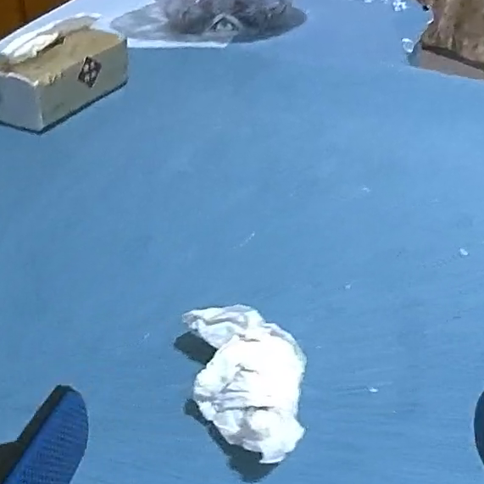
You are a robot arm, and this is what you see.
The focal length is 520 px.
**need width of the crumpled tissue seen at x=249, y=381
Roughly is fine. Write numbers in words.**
forty-five millimetres

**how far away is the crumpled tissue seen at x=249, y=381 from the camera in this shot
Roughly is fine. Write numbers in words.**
two hundred one millimetres

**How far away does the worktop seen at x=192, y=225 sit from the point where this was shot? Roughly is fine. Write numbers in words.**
three hundred seventeen millimetres

